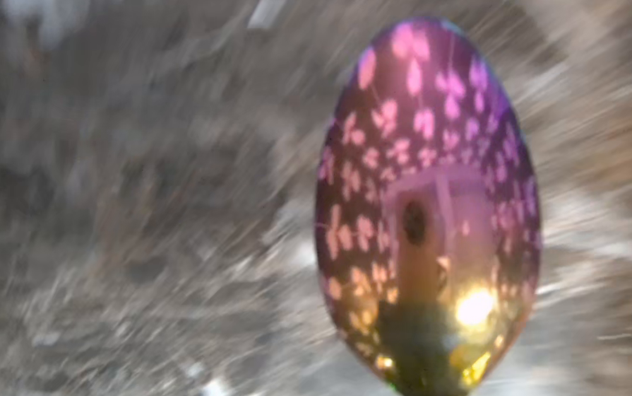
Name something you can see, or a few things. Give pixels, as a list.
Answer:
- iridescent spoon [425, 199]

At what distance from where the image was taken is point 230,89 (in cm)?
17.0

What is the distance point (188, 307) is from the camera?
17.0 centimetres

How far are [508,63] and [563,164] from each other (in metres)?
0.044

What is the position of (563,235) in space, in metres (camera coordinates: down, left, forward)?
(0.014, -0.100, 0.174)

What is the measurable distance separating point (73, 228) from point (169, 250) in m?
0.028

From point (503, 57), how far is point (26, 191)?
16.4cm

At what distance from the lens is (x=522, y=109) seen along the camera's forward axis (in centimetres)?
17.3

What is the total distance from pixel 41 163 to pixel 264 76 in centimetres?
7.1

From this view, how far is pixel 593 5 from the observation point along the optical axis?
0.173 meters

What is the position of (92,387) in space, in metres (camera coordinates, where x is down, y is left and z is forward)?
(0.057, 0.068, 0.170)

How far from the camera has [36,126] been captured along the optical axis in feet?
0.554

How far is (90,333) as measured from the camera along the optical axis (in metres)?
0.170

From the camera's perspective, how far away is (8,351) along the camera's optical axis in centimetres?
17.0

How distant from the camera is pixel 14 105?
6.64 inches
